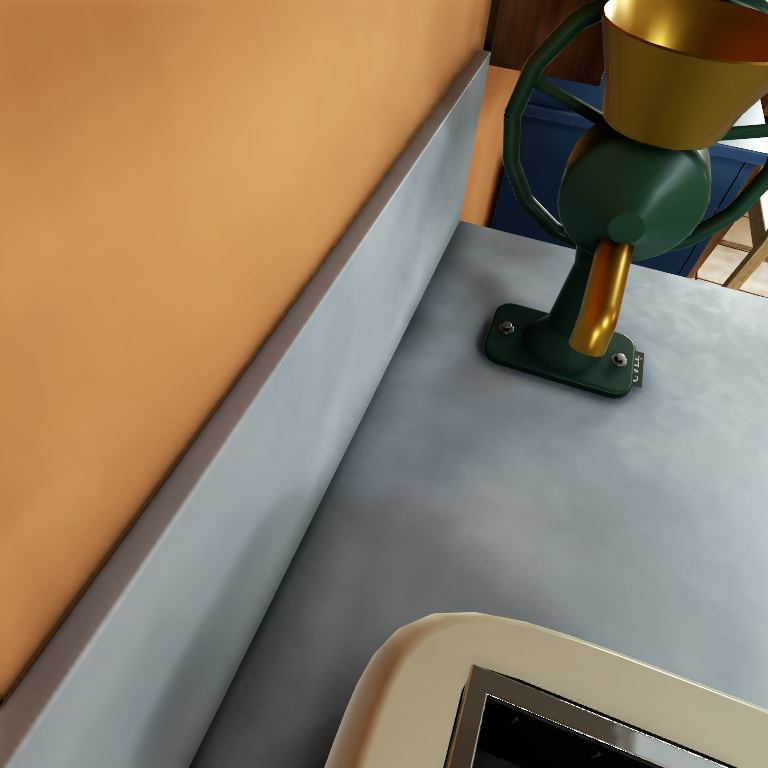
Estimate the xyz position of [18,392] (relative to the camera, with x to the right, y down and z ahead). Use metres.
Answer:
(-0.096, 0.002, 0.142)

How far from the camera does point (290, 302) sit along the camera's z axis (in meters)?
0.295

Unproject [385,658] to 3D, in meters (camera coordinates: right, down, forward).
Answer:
(0.001, 0.102, 0.200)

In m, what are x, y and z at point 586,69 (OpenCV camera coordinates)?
(0.212, -0.329, 0.563)

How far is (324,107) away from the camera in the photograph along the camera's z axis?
0.262m

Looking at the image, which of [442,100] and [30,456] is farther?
[442,100]

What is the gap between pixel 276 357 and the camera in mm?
269

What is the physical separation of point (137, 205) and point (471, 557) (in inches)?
13.61

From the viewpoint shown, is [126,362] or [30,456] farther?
[126,362]

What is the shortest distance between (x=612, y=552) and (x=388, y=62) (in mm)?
385

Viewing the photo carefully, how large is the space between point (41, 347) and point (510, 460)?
1.295 feet

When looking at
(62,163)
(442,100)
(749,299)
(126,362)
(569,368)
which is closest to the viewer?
(62,163)

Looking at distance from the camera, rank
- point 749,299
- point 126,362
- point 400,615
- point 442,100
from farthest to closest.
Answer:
1. point 749,299
2. point 442,100
3. point 400,615
4. point 126,362

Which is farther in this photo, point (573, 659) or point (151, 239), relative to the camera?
point (573, 659)

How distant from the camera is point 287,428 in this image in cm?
30.5

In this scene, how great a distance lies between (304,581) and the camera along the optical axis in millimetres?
397

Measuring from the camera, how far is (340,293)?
1.057 ft

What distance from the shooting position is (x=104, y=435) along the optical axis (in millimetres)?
180

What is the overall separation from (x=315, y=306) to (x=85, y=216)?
155 millimetres

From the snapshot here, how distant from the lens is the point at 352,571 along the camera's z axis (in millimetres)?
403

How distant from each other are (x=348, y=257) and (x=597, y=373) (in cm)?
31.7

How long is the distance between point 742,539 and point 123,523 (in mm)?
460

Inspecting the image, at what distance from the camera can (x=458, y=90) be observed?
48.7 centimetres
